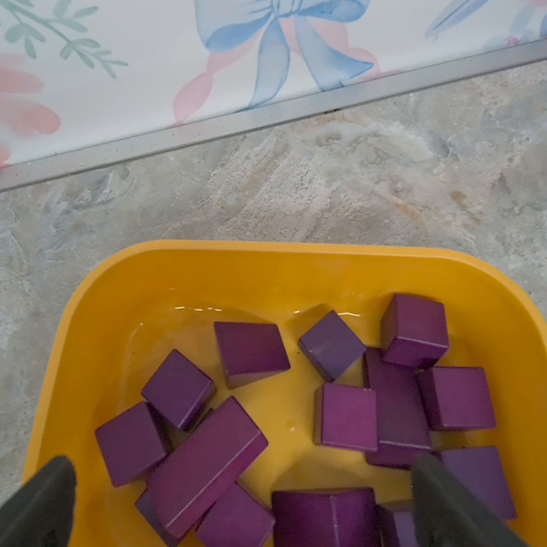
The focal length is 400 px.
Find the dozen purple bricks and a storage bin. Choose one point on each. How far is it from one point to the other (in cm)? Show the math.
Dozen purple bricks: pixel (413, 329), depth ≈ 22.4 cm
Storage bin: pixel (298, 256), depth ≈ 21.5 cm
Difference in the image plane ≈ 7.7 cm
Depth difference = 22.4 − 21.5 = 0.9 cm
Straight-line distance = √(difference in the image plane² + depth difference²) = √(7.7² + 0.9²) = 7.8 cm
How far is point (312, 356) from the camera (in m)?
0.24
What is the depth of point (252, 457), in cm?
20.3
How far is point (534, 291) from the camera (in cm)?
27.1
